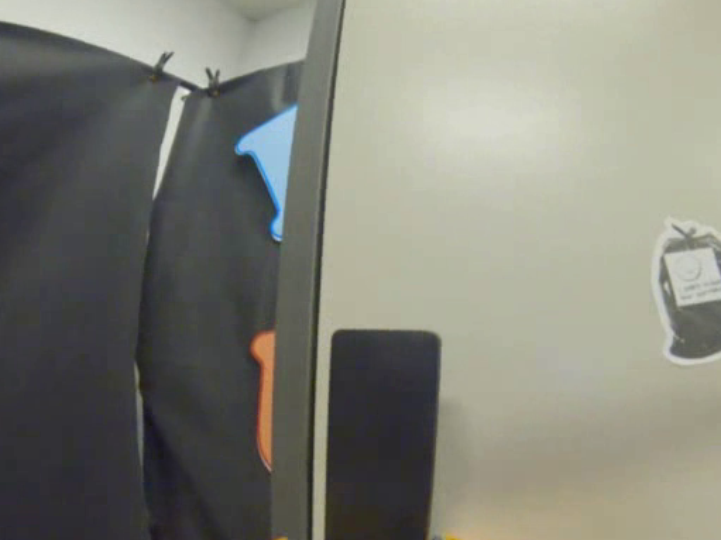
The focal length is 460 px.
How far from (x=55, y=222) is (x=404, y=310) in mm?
539

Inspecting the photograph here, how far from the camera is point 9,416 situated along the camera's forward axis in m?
0.389

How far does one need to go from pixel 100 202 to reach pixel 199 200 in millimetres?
151

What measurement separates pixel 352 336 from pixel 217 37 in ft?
5.349

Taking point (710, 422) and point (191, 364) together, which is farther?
point (191, 364)

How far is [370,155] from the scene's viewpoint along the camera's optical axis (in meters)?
0.187

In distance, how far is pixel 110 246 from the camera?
553 mm

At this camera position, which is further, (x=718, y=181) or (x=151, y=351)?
(x=151, y=351)

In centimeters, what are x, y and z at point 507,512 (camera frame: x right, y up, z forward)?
(5.0, -8.8, 12.2)

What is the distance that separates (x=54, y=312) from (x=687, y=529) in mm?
607

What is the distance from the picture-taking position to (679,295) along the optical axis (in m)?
0.125

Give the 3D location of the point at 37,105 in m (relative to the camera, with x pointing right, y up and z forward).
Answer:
(-0.440, 0.300, 0.481)

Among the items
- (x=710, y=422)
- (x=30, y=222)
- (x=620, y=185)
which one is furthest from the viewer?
(x=30, y=222)

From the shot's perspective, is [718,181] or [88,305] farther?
[88,305]

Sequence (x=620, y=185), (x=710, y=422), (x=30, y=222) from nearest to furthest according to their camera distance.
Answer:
(x=710, y=422), (x=620, y=185), (x=30, y=222)

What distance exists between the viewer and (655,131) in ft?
0.476

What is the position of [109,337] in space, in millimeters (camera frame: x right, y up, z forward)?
(-329, -84, 522)

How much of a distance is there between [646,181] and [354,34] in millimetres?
171

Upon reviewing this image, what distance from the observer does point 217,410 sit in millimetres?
521

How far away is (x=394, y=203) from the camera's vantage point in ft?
0.572

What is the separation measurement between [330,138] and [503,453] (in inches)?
6.39

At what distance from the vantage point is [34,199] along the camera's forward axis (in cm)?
47.6

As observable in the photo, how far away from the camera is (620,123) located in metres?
0.151
